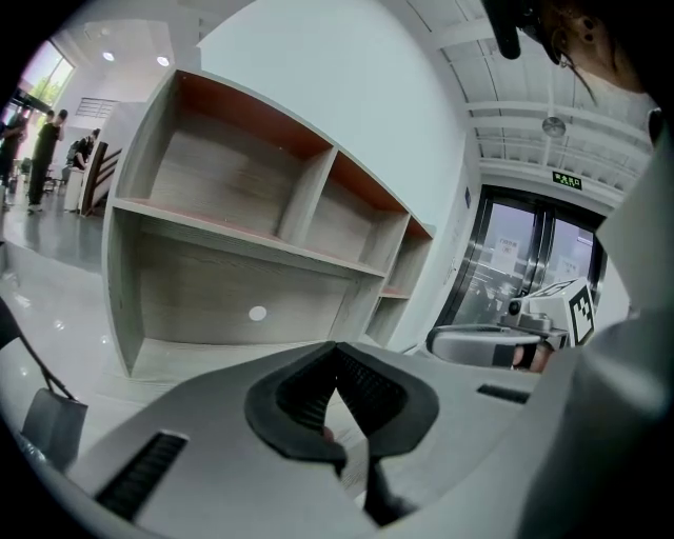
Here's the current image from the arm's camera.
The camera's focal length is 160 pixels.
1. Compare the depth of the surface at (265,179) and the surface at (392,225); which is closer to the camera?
The surface at (265,179).
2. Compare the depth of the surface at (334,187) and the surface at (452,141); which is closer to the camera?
The surface at (334,187).
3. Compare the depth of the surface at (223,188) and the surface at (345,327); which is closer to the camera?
The surface at (223,188).
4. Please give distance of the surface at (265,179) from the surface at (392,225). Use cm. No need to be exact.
About 39 cm.
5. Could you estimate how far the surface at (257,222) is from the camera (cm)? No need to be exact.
About 34 cm.
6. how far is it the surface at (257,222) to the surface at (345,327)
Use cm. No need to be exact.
About 45 cm.
